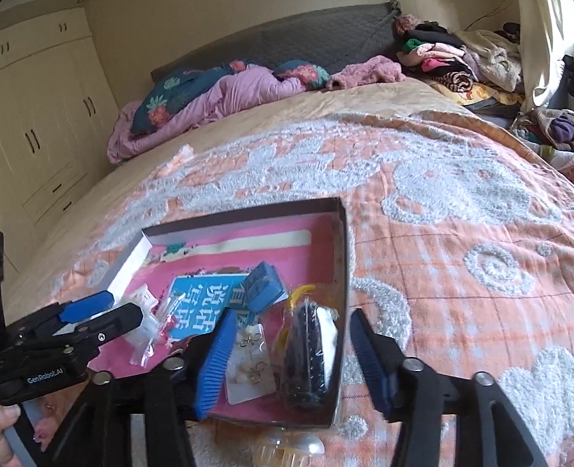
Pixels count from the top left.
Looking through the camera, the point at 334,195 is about 35.2 cm away.
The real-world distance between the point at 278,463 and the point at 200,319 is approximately 15.8 cm.
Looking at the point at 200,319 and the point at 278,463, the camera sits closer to the point at 278,463.
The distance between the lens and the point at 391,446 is 10.9 cm.
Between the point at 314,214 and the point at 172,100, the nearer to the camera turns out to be the point at 314,214.
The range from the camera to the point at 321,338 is 13.9 cm.
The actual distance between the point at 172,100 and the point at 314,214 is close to 142.4 cm.
